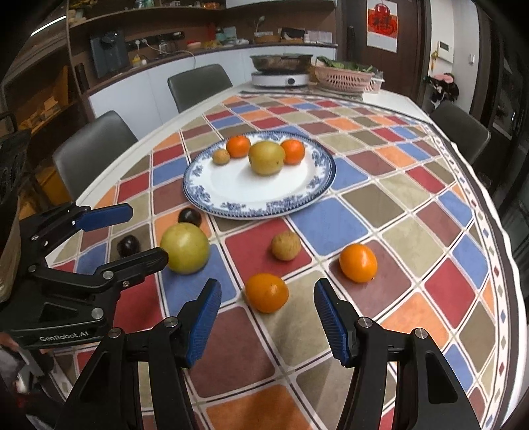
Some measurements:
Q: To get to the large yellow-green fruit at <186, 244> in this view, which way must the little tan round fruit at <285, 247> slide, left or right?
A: left
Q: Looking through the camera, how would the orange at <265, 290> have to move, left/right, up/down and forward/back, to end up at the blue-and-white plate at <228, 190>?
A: left: 49 millimetres, then up: 96 millimetres, then forward: 112 millimetres
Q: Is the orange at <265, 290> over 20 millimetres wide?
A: yep
